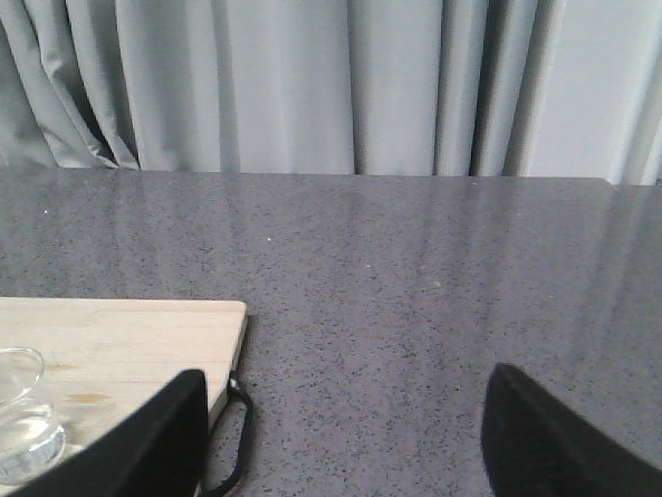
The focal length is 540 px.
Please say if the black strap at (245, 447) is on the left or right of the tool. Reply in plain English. For alignment with the black strap at (245, 447), the direction of travel is left.
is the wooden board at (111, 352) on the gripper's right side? no
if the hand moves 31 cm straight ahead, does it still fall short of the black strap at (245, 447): no
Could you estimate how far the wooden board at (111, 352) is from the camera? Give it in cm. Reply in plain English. The depth of the wooden board at (111, 352) is 40.4 cm.
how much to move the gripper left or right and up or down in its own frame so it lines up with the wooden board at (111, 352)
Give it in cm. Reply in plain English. Aligning the claw with the wooden board at (111, 352) in the gripper's frame takes 17.6 cm left and 13.7 cm down.
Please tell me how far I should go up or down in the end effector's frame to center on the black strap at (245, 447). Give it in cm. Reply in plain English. Relative to where the jaws point in the wrist view, the black strap at (245, 447) is 16.1 cm down.
